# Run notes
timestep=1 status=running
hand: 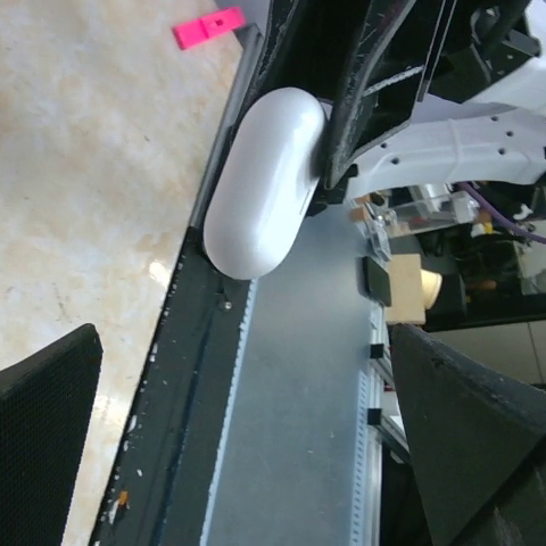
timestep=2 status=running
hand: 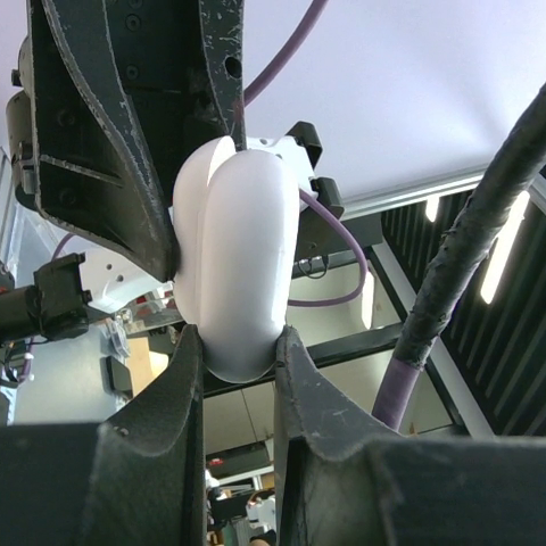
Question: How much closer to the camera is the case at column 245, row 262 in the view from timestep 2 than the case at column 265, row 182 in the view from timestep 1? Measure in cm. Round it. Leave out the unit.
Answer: 3

